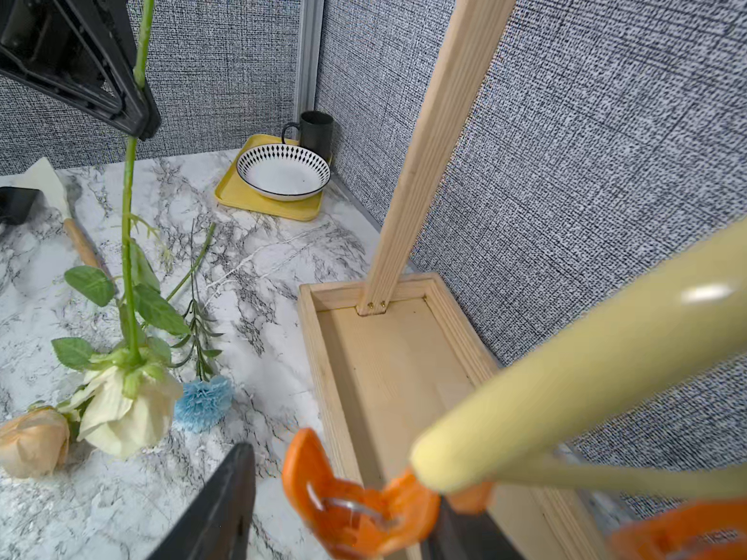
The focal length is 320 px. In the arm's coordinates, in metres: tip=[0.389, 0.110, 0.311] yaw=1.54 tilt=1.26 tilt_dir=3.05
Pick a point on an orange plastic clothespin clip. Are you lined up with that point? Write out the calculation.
Orange plastic clothespin clip: at (356, 512)
Going straight down, the gripper lands at: (335, 462)
Offset right in the image ≈ 0.005 m
Offset up in the image ≈ -0.012 m
Image right, in the arm's axes = (cos(yaw), sin(yaw)) = (cos(1.54), sin(1.54)) = (0.031, 1.000)
Image up, in the arm's axes = (-sin(yaw), cos(yaw)) = (-1.000, 0.031)
Move = offset right × image right + offset up × image up = 0.005 × (0.031, 1.000) + (-0.012) × (-1.000, 0.031) = (0.012, 0.005) m
Goal = tip + move = (0.389, 0.110) + (0.012, 0.005) = (0.401, 0.115) m
Length of the move = √(0.012² + 0.005²) = 0.013 m
Lined up (within 0.02 m)? 0.013 < 0.02, so yes
